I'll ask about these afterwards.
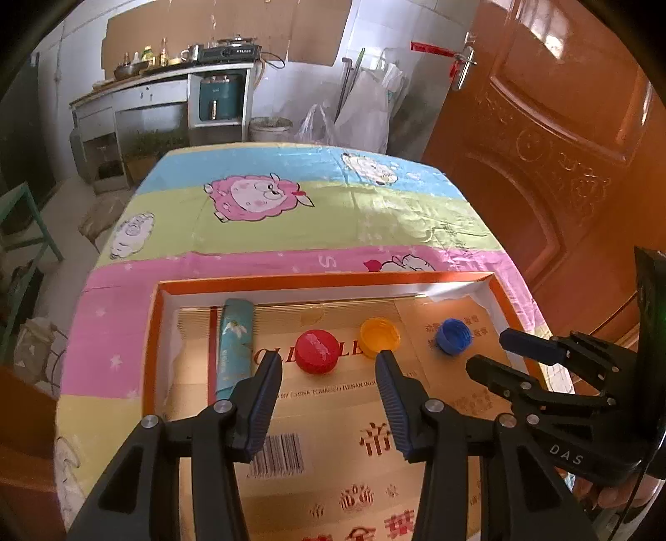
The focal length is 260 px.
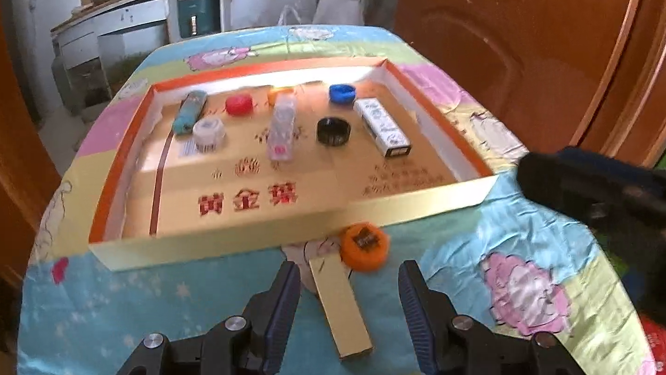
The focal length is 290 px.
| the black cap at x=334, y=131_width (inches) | 1 |
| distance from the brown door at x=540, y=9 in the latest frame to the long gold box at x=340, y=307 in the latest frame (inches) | 26 |
